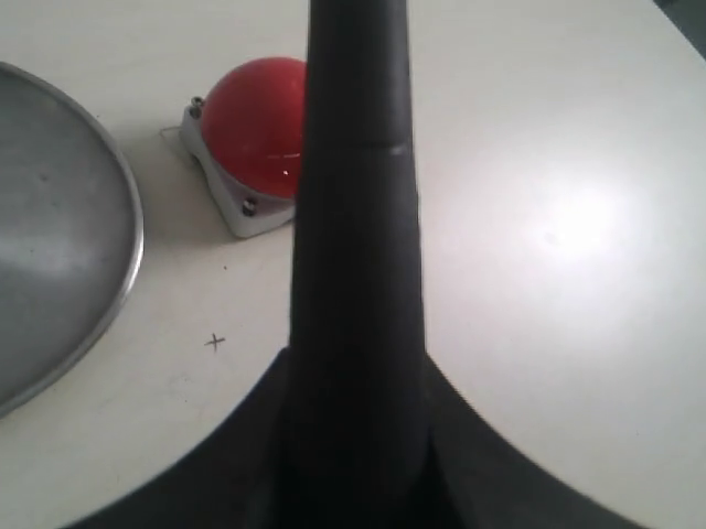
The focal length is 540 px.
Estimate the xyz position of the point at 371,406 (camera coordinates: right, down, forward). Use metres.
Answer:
(0.003, 0.022, 0.071)

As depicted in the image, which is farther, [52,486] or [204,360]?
[204,360]

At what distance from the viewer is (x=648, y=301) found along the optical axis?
443 mm

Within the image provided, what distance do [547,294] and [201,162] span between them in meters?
0.261

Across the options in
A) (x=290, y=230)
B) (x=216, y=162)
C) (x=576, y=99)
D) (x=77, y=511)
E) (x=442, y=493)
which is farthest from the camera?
(x=576, y=99)

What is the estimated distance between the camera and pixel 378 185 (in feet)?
0.242

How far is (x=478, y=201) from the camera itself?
416 mm

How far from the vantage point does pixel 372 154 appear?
0.074 meters

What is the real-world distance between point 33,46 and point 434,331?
0.295 meters

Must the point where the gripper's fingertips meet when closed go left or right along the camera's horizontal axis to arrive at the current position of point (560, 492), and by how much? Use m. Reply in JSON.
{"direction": "right", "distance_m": 0.023}

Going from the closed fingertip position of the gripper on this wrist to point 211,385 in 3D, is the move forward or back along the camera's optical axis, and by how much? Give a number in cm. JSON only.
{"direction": "forward", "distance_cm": 15.7}

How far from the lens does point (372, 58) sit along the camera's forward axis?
77mm

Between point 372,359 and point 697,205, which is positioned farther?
point 697,205

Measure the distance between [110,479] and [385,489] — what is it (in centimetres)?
22.0

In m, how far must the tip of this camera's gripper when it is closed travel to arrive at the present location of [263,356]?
0.183

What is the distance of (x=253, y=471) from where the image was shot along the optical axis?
0.228 feet

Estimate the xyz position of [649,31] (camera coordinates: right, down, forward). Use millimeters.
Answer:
(366, -256, 672)

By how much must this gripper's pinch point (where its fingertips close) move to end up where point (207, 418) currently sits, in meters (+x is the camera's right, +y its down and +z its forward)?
(-0.072, 0.056, 0.149)

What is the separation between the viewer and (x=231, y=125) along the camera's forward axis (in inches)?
11.32

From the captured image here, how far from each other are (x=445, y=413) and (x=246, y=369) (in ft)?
0.718

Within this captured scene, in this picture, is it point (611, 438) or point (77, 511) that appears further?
point (611, 438)

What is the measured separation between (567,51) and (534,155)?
0.174 m

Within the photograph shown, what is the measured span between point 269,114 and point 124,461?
18.0 cm

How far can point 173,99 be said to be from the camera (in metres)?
0.344

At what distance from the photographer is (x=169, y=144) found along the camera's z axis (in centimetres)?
32.8

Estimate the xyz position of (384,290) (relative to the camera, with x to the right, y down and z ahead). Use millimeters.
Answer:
(4, 7, 72)

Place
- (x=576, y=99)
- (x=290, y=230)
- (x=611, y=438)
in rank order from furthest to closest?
(x=576, y=99)
(x=611, y=438)
(x=290, y=230)
